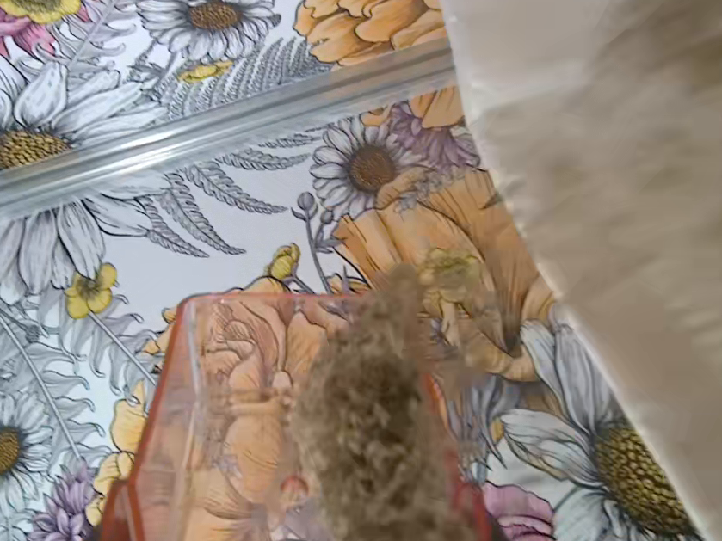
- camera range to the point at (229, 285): 64.7 cm
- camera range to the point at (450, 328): 63.1 cm
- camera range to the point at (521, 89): 19.4 cm
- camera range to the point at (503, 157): 19.6 cm
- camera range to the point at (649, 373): 15.2 cm
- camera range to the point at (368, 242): 64.8 cm
